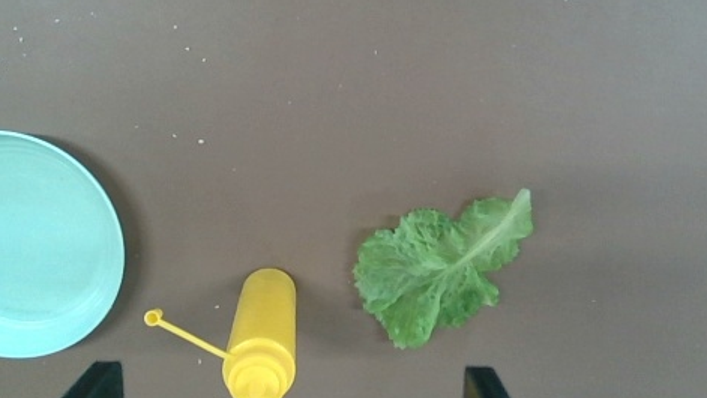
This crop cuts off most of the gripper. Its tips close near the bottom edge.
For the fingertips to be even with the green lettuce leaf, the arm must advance 32.5 cm.
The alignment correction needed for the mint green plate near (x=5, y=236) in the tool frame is 27.5 cm to the left and 3.9 cm down.
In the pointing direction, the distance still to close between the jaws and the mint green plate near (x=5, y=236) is 34.0 cm.
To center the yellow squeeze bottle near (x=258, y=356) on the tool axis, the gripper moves 3.7 cm to the left and 8.4 cm down.
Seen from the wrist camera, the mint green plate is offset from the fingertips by 27.5 cm to the left.
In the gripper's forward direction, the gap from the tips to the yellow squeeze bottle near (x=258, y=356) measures 19.7 cm.
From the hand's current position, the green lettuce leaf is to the right.
